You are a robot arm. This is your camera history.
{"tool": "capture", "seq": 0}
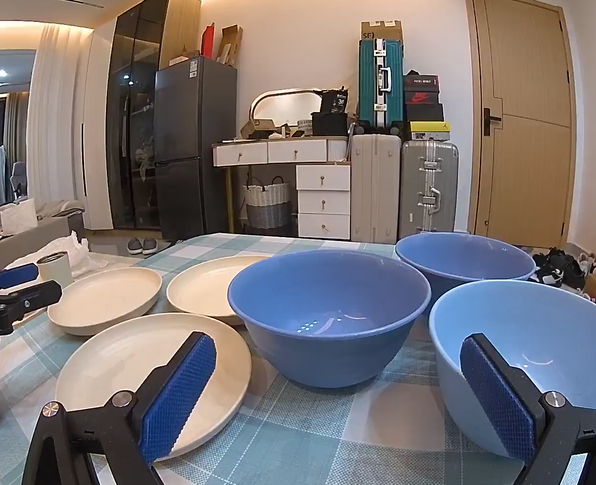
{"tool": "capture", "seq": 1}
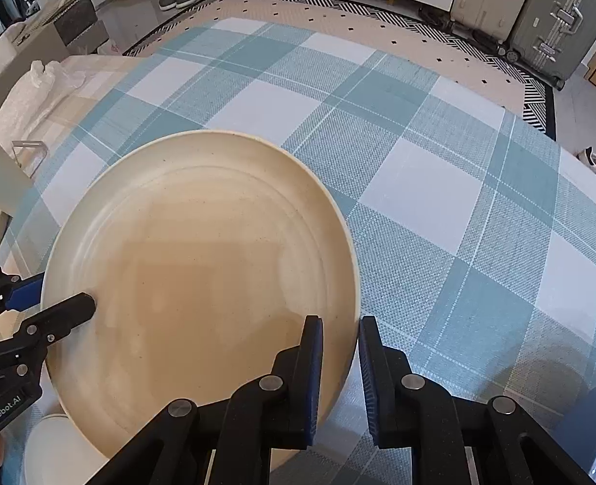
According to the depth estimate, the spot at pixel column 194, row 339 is 0.5 ft from the camera.
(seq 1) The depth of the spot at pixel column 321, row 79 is 0.9 ft.
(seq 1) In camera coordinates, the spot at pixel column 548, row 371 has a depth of 0.5 ft.
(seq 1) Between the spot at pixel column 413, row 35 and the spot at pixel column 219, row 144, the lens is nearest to the spot at pixel column 219, row 144.
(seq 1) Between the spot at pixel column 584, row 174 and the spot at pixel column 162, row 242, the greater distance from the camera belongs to the spot at pixel column 584, row 174.
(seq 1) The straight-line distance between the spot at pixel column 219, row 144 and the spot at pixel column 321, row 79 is 0.5 ft.
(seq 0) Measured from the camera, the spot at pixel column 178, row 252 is 2.2 ft away.
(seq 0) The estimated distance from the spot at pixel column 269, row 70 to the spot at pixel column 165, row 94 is 3.1 ft.
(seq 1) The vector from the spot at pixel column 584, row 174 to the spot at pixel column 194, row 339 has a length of 1.3 ft.
